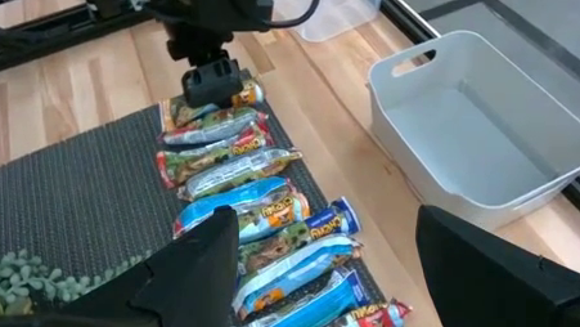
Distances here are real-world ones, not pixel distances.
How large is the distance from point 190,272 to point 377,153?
1.361 feet

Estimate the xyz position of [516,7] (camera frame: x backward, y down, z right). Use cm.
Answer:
(-188.7, -72.0, 104.5)

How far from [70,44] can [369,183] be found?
1.645ft

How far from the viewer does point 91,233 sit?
446 millimetres

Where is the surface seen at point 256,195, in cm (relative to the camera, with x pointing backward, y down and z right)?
(-43.0, 3.2, -3.4)

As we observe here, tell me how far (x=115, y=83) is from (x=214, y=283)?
0.564 metres

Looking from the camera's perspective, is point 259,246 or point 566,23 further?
point 566,23

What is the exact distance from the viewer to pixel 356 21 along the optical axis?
593mm

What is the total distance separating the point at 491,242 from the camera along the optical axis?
3.28 inches

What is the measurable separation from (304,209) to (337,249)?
0.057 m

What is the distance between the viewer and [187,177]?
457 millimetres

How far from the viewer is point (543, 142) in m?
0.415

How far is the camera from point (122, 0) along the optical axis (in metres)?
0.631

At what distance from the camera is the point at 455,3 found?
194.3cm

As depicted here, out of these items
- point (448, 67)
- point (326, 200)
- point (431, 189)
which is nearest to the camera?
point (431, 189)

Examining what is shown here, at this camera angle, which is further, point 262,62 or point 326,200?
point 262,62

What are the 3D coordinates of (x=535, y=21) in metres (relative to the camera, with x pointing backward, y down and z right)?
(-1.817, -0.631, 1.093)

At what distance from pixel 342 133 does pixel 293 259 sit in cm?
17.4

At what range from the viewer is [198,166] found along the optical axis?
1.502ft

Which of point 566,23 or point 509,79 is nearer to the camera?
point 509,79

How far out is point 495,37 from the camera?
1783 mm

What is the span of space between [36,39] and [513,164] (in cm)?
66.3

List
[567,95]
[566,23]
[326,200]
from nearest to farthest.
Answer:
[326,200] → [567,95] → [566,23]
